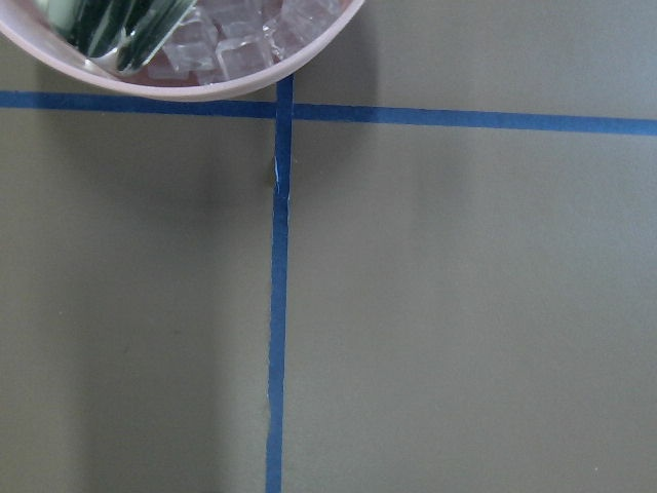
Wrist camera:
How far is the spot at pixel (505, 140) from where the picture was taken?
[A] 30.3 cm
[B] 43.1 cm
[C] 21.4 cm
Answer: A
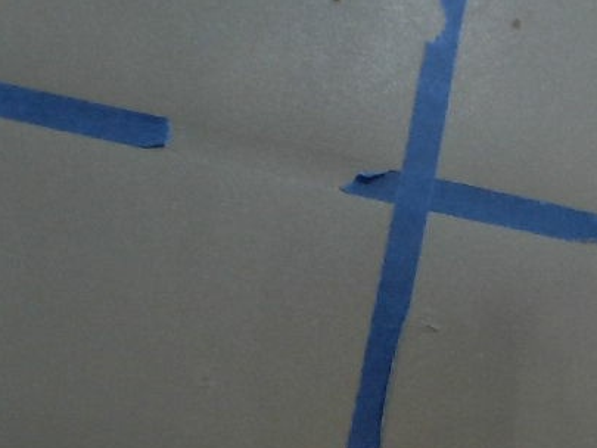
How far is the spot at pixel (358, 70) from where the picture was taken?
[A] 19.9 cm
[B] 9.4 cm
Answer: A
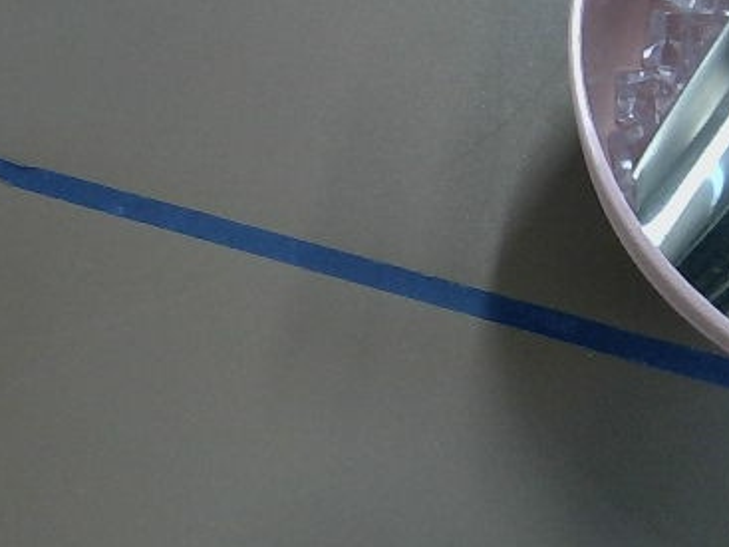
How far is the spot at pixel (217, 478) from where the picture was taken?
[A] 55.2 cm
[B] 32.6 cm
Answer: B
